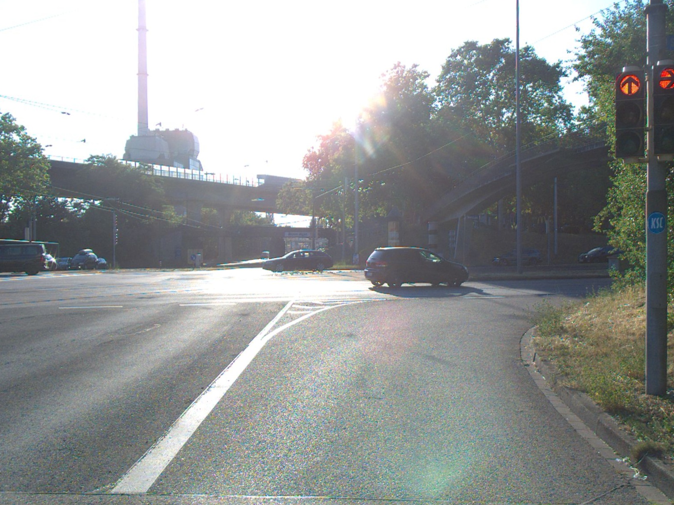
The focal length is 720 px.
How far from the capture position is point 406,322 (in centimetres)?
1484

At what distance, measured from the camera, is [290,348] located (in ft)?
36.0

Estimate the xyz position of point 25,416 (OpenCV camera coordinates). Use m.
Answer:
(-2.83, 1.43, 6.64)

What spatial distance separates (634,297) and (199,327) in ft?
32.8

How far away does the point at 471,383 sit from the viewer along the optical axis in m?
8.29

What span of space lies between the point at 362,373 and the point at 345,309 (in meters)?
8.79

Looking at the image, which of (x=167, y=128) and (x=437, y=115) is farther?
(x=437, y=115)

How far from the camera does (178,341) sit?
38.9 ft

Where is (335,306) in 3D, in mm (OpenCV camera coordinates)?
(-41, 1338, 18596)

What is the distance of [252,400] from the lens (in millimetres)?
7377

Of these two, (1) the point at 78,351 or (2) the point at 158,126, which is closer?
(1) the point at 78,351

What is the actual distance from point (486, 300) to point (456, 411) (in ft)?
47.0

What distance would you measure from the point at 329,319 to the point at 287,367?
6.11 m

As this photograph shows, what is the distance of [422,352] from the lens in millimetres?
10616

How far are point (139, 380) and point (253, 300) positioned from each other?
1232 centimetres

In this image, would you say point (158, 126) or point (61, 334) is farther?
point (158, 126)

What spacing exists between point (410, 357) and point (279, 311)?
760cm

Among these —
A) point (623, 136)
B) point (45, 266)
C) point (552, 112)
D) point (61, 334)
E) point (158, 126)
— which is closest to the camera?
point (623, 136)

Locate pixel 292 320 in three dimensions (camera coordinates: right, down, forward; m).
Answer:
(-0.94, 1.36, 15.17)

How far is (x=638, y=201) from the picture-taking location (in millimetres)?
12341

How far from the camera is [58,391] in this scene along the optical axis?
786 cm

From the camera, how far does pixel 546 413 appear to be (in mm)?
6770

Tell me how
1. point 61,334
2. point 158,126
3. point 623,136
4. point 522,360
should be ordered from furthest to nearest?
1. point 158,126
2. point 61,334
3. point 522,360
4. point 623,136
